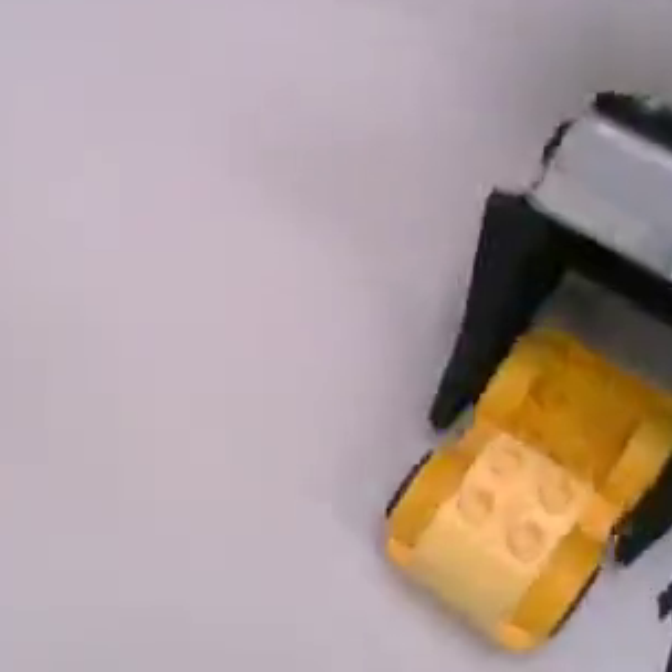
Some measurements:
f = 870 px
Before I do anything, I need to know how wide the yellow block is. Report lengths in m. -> 0.049 metres.
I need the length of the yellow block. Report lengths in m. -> 0.089 metres.
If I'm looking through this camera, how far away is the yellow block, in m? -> 0.244 metres.
